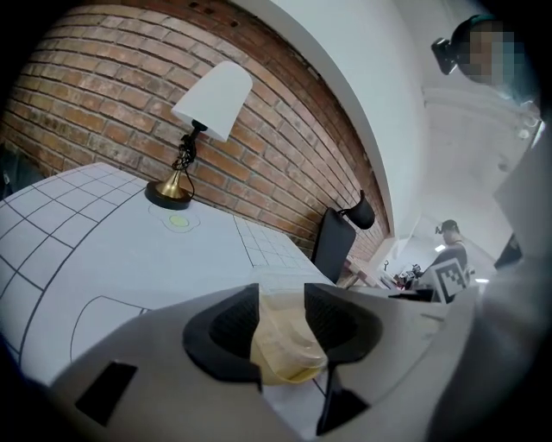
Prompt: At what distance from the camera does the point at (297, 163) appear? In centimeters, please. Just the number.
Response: 55.3

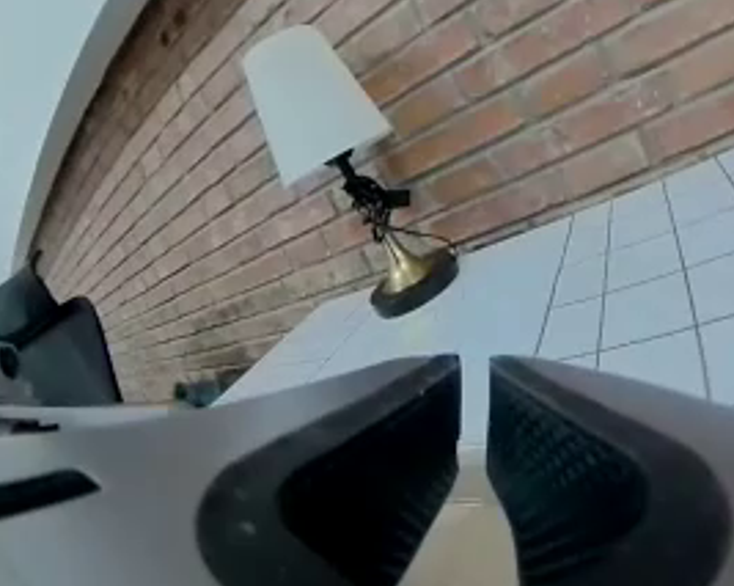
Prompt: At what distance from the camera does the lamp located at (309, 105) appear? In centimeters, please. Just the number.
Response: 46.2

